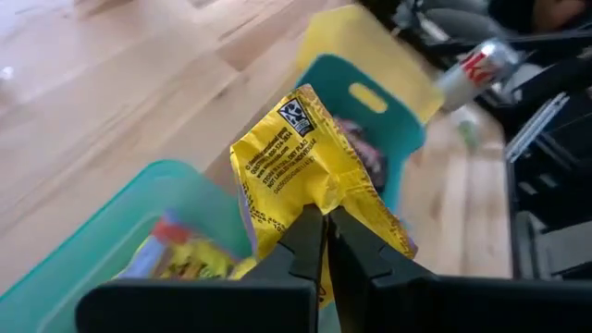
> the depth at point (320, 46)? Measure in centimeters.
36.0
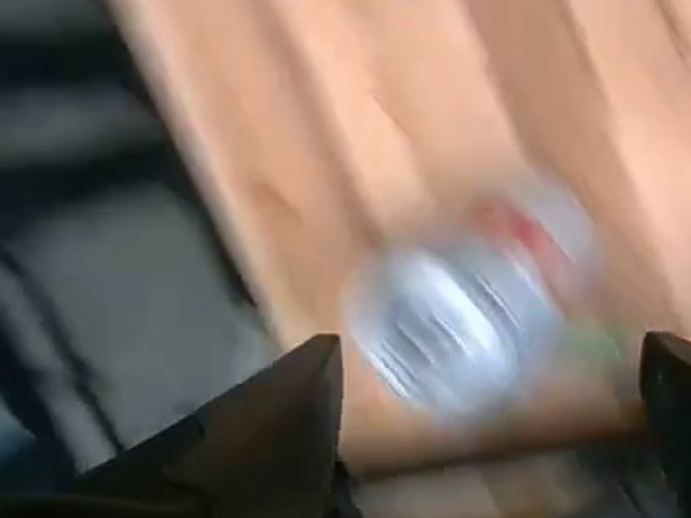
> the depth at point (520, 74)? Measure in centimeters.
28.4
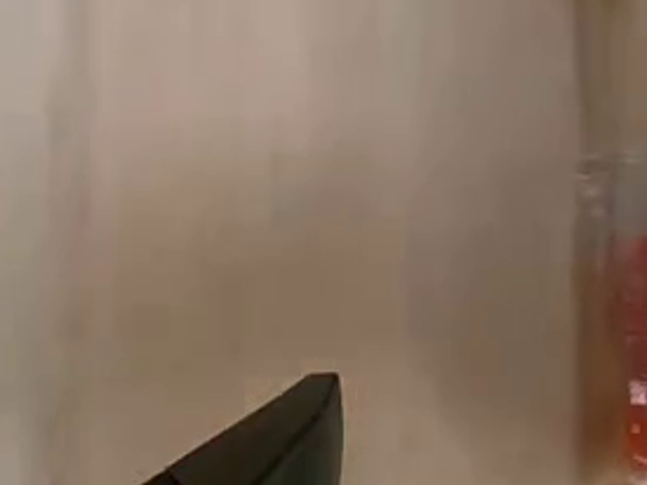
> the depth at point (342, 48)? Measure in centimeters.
12.5
